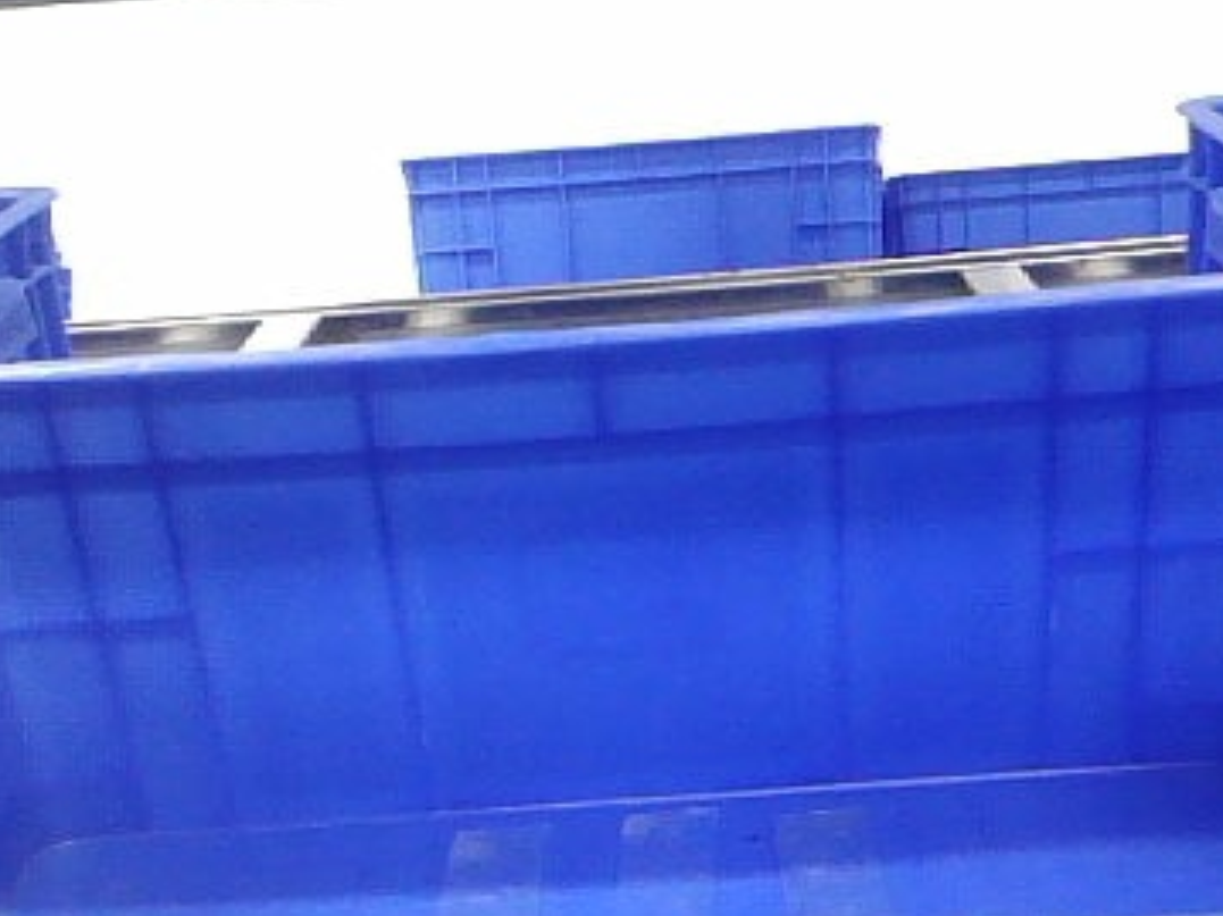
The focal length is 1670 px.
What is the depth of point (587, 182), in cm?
150.6
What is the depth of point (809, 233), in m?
1.527
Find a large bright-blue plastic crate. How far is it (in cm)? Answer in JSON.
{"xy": [151, 791], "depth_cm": 55.0}
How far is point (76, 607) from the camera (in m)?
0.522
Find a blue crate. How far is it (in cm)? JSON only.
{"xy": [727, 199], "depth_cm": 151.4}
